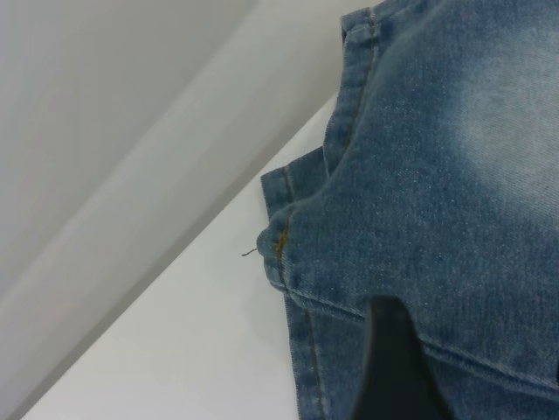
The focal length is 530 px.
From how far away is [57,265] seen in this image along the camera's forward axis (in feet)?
1.186

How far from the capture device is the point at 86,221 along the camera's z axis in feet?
1.173

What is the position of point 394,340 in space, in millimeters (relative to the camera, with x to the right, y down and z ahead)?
(21, 24, 101)

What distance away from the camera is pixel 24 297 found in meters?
0.366

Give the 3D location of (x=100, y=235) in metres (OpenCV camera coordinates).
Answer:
(-0.121, 0.013, 0.354)

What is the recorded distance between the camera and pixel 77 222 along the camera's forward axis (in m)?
0.359

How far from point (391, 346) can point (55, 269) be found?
0.315m

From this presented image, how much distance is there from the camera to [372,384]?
3.45 inches

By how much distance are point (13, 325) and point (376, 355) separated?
337 millimetres

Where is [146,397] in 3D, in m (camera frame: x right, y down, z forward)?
(-0.057, 0.075, 0.223)

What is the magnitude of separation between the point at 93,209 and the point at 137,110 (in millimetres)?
78

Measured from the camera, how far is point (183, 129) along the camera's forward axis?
339mm

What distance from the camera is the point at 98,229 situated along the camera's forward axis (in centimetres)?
35.5

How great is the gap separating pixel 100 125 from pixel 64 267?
0.105 metres

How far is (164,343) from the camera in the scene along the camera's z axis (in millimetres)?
224

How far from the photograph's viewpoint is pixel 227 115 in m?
0.327
